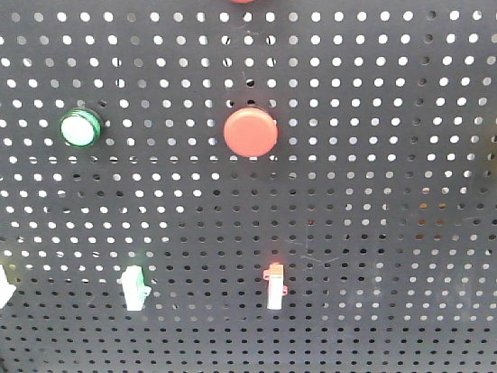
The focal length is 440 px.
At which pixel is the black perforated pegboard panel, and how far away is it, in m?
(216, 155), 0.353 m
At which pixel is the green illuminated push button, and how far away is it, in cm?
(78, 128), 32.9 cm
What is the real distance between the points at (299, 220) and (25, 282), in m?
0.263
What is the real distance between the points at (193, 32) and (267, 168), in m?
0.118
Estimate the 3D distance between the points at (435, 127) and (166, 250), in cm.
25.1
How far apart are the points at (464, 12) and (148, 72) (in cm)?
22.7
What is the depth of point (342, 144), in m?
0.349
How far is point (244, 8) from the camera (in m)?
0.304
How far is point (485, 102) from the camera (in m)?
0.337
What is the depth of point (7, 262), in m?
0.402
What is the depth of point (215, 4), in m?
0.302
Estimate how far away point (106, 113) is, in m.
0.338
